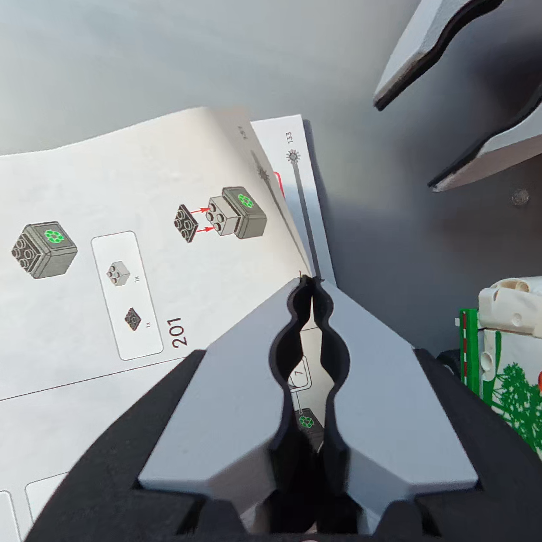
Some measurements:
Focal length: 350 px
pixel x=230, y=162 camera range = 16.8 centimeters
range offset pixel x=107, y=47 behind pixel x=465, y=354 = 4.4 centimeters
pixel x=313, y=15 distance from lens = 17.5 centimeters
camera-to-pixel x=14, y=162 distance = 16.5 centimeters
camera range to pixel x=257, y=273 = 16.2 centimeters
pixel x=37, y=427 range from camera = 15.0 centimeters
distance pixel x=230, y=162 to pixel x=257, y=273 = 5.0 centimeters
